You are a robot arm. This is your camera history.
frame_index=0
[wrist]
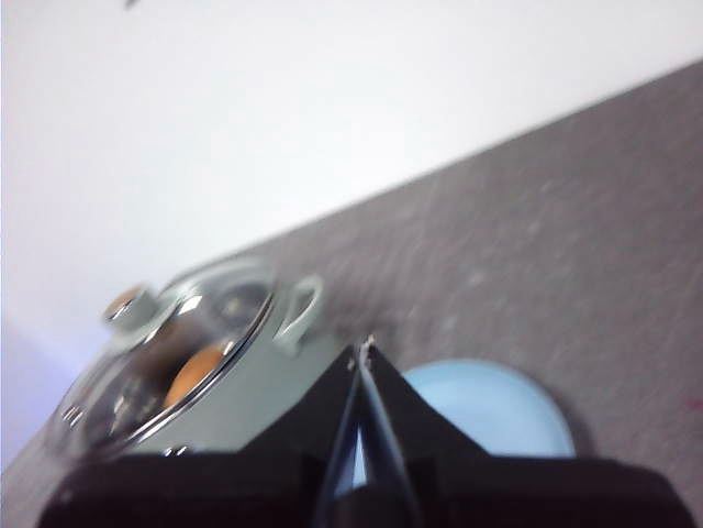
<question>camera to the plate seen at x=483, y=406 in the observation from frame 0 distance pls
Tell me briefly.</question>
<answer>That's 37.3 centimetres.</answer>
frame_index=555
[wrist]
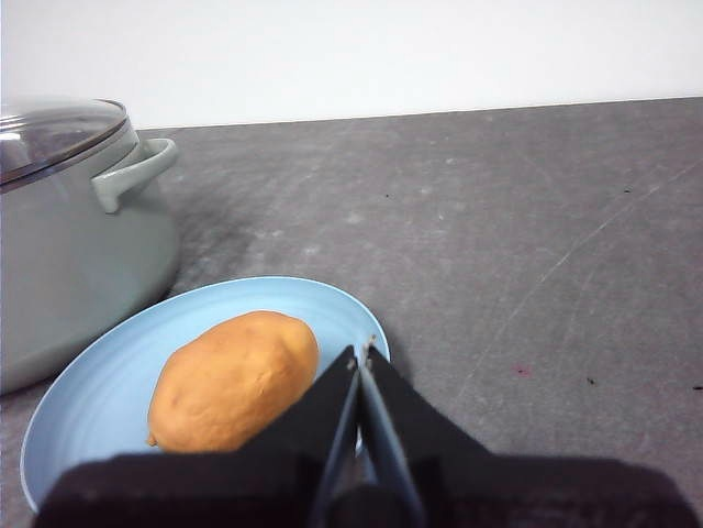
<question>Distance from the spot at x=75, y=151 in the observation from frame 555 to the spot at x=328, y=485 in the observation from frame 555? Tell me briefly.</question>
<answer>29.4 centimetres or so.</answer>
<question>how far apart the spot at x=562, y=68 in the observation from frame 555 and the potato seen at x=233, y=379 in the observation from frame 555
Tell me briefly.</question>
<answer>My estimate is 61.9 centimetres.</answer>
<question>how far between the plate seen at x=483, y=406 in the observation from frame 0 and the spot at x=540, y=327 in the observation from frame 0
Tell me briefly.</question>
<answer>My estimate is 8.9 centimetres.</answer>
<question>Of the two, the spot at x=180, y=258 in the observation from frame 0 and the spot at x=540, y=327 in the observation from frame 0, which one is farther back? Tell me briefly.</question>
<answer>The spot at x=180, y=258 in the observation from frame 0 is further away.</answer>
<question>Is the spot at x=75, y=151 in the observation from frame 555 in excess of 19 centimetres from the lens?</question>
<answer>yes</answer>
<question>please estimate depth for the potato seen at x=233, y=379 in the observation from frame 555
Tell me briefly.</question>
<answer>23.6 centimetres, roughly.</answer>
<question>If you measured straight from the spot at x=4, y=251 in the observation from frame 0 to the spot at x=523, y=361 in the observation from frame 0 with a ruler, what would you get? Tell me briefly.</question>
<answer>About 127.0 centimetres apart.</answer>
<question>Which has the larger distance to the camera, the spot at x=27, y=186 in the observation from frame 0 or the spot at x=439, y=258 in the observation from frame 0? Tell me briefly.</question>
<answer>The spot at x=27, y=186 in the observation from frame 0 is farther.</answer>
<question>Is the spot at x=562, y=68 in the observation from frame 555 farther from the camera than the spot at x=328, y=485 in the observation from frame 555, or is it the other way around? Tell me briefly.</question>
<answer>I'd go with the spot at x=562, y=68 in the observation from frame 555.</answer>
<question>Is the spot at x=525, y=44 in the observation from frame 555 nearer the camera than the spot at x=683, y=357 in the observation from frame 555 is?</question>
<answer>no</answer>
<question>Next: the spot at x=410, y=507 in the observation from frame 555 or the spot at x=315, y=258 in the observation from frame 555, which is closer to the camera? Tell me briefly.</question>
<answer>The spot at x=410, y=507 in the observation from frame 555 sits closer.</answer>
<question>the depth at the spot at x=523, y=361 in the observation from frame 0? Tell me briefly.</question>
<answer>About 39.5 centimetres.</answer>
